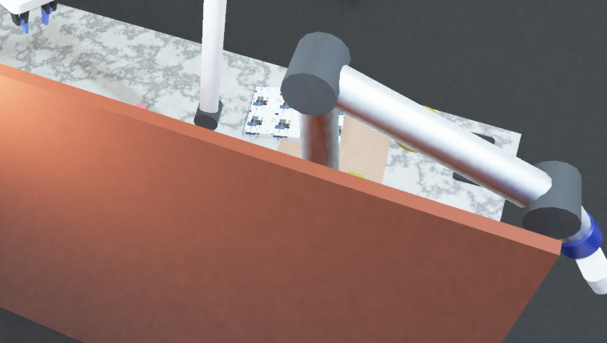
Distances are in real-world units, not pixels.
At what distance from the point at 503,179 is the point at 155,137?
46.8 cm

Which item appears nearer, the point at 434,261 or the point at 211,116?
the point at 434,261

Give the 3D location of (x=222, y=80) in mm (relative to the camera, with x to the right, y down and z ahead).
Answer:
(-215, -241, 1609)

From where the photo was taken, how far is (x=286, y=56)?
105.42 inches

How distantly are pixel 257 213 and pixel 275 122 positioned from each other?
64.7 centimetres

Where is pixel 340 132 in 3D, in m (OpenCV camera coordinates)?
(0.089, -0.094, 1.473)

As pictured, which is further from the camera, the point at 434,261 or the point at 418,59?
the point at 418,59

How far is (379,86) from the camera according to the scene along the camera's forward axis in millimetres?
787

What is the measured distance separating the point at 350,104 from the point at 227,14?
221.5 centimetres

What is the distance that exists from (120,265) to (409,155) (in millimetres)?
700

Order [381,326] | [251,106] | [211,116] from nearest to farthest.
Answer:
1. [381,326]
2. [211,116]
3. [251,106]

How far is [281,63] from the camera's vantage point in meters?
2.652

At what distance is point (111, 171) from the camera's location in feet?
3.106

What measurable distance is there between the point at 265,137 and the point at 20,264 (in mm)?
687

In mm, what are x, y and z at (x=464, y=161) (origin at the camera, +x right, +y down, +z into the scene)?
(211, -14, 798)

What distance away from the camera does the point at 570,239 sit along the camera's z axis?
0.858m

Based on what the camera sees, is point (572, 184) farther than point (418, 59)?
No

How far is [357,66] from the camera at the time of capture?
2.640 metres

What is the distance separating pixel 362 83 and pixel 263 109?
0.762 m

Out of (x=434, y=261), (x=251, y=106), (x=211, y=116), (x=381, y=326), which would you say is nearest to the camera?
(x=434, y=261)

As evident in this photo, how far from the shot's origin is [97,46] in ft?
5.546

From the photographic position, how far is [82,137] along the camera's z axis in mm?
901

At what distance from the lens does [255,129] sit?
1.478m
